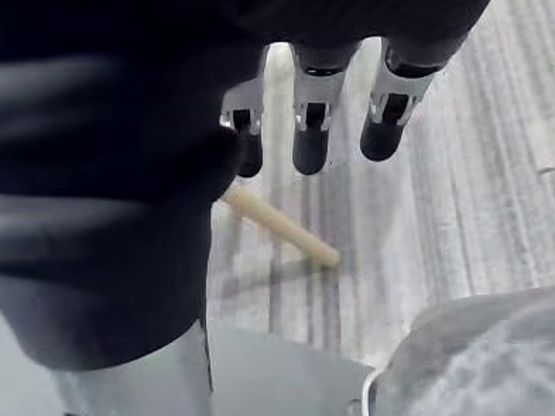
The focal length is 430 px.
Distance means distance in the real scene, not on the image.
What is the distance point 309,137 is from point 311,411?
18.6 centimetres

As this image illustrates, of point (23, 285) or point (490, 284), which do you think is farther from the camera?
point (490, 284)

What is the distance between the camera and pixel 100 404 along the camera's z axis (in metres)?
0.061

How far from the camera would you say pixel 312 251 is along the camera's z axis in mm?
504

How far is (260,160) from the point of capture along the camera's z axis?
169mm

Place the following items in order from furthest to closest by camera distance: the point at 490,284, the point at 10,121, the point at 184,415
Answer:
the point at 490,284 > the point at 184,415 > the point at 10,121

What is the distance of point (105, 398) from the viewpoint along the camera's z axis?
0.060 m

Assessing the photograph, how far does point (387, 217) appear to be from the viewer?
1.636 ft

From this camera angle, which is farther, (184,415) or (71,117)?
(184,415)

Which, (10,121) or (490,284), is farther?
(490,284)

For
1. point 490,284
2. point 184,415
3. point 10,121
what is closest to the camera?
point 10,121

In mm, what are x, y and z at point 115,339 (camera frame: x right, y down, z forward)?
(-23, 18, 57)

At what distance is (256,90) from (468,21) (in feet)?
0.227

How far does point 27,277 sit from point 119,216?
1.4 centimetres

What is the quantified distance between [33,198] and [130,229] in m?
0.011

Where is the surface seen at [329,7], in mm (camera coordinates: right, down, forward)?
(8, -31, 70)

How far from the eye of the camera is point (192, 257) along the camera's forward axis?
61 millimetres

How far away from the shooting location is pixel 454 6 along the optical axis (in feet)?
0.265

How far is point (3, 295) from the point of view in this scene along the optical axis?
5.1 centimetres

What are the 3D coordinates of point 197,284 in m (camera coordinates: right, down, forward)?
(-0.012, 0.012, 0.065)

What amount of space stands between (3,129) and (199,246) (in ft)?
0.096

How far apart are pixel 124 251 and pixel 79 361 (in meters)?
0.019

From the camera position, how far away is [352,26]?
0.256ft
